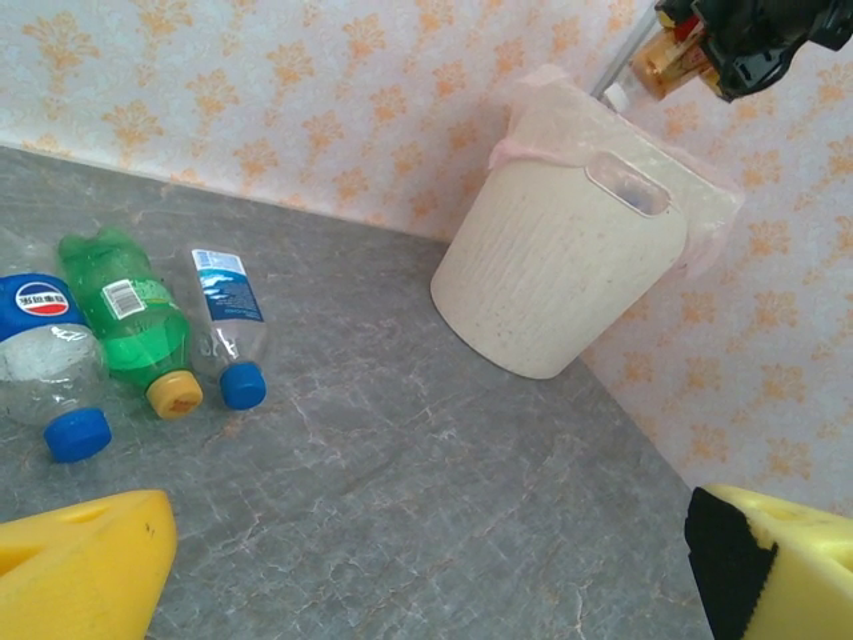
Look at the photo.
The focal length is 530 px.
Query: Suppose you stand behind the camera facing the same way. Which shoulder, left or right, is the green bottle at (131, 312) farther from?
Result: right
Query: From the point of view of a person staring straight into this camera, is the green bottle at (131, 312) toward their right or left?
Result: right
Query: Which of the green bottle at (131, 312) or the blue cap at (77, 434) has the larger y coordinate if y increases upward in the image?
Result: the green bottle
